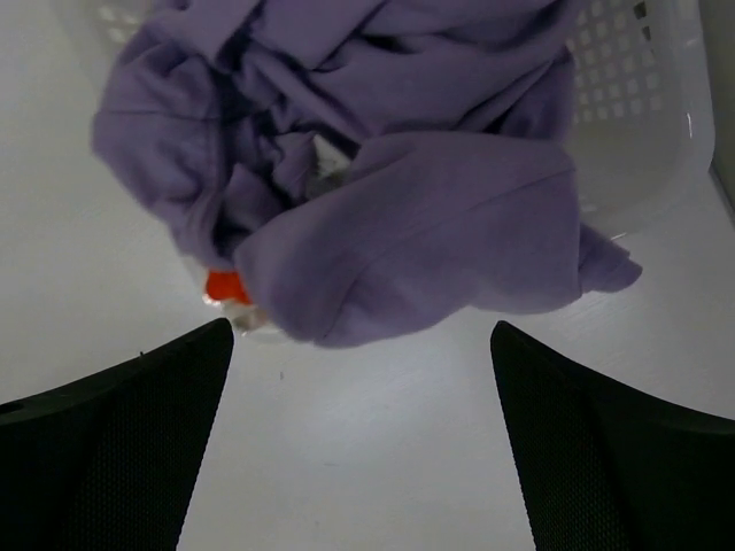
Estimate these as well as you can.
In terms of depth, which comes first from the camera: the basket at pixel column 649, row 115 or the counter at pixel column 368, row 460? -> the basket
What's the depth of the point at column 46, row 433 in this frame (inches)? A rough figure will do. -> 3 in
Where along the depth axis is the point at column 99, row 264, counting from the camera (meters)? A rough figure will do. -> 0.37 m
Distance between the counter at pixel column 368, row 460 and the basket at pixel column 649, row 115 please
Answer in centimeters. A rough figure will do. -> 34 cm
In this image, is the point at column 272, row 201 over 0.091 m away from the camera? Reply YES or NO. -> YES
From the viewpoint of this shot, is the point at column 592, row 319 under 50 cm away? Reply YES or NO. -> YES
